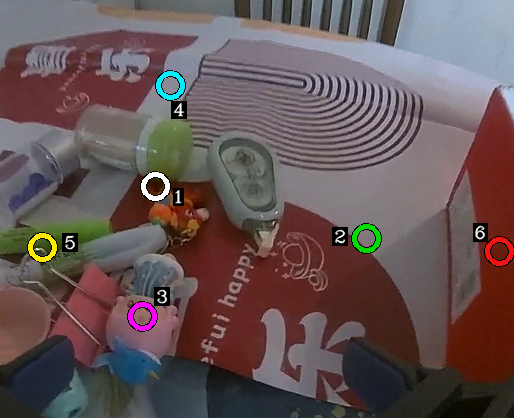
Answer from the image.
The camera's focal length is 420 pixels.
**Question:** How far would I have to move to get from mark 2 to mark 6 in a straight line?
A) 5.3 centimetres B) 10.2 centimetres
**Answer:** B)

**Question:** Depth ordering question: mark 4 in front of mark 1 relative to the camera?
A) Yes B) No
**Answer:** B)

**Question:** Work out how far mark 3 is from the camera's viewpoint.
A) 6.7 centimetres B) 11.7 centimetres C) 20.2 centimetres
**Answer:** C)

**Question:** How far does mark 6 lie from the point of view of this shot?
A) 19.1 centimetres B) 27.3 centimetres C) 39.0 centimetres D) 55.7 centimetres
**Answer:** A)

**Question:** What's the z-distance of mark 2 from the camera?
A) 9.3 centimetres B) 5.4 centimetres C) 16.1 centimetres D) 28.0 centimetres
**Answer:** D)

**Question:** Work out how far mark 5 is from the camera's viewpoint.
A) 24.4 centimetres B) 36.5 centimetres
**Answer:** A)

